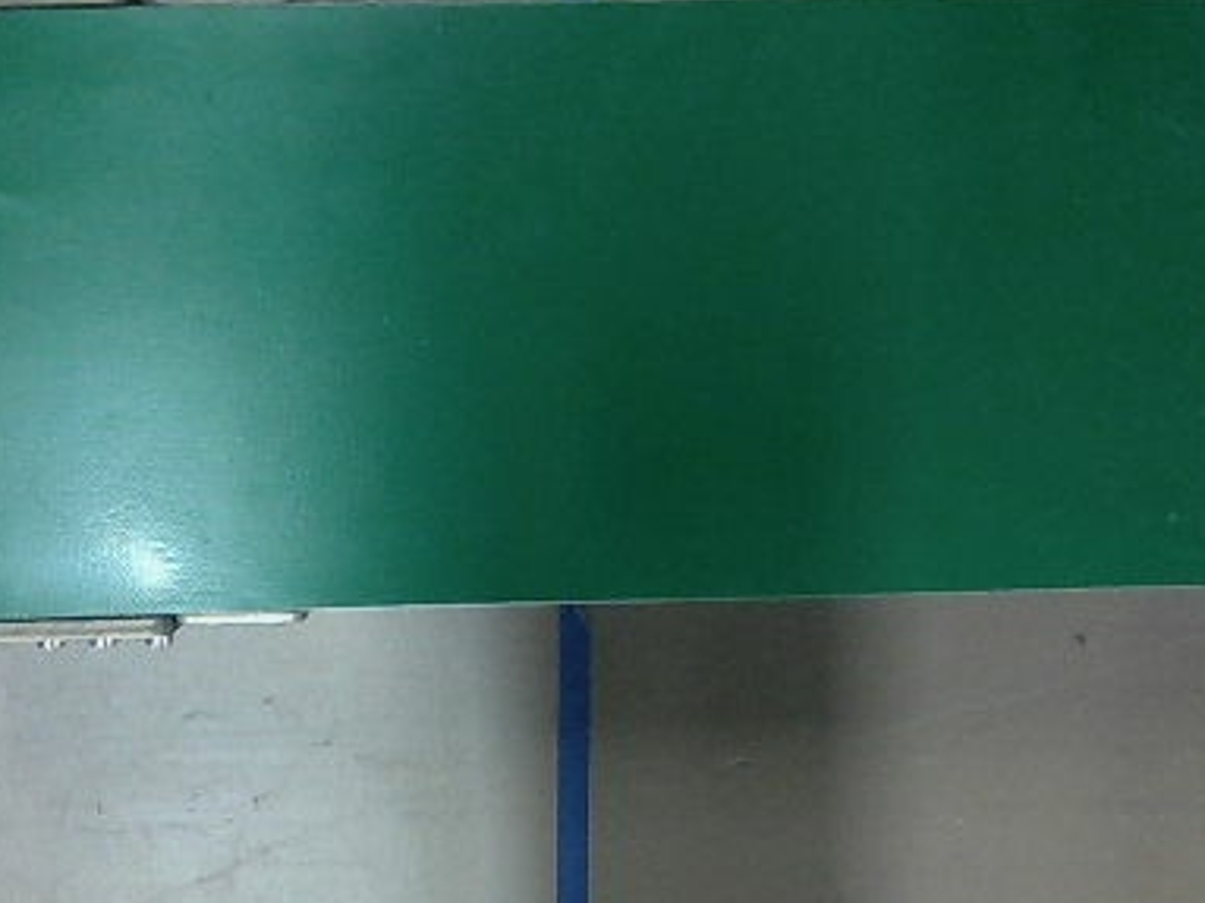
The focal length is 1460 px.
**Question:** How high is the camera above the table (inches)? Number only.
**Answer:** 17.5

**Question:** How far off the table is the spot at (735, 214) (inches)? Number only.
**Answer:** 2.7

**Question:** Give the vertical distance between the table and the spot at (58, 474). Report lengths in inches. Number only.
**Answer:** 2.7

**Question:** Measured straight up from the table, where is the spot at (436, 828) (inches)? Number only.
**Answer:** 0.0

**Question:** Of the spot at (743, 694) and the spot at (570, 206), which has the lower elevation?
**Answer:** spot at (743, 694)

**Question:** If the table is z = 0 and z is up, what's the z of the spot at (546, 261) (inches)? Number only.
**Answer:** 2.7

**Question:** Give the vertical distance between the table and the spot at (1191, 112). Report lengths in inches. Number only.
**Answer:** 2.7

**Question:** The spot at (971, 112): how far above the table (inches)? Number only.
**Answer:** 2.7

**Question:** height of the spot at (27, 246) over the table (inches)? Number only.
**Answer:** 2.7

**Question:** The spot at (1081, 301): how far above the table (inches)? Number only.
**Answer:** 2.7

